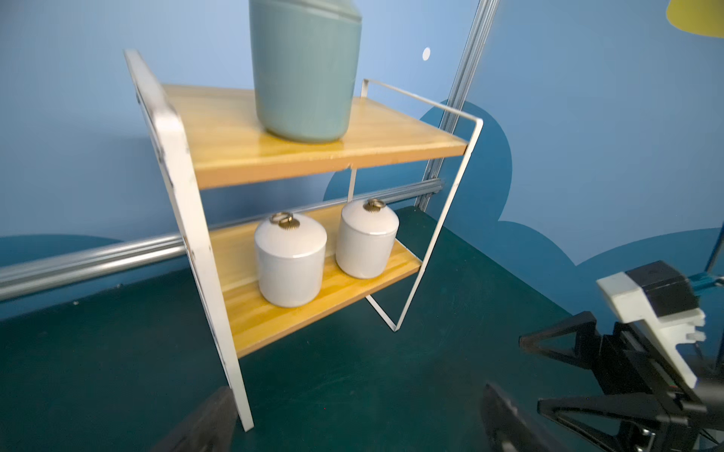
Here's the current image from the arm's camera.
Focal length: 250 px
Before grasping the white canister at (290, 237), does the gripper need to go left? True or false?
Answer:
True.
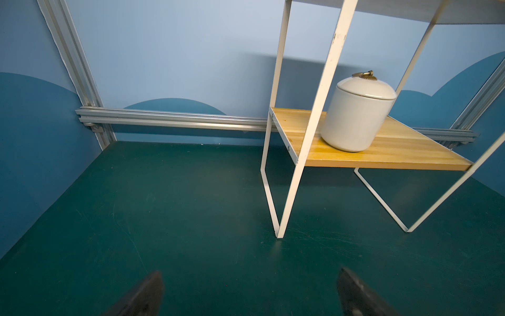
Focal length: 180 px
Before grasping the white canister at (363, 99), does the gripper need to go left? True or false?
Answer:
False.
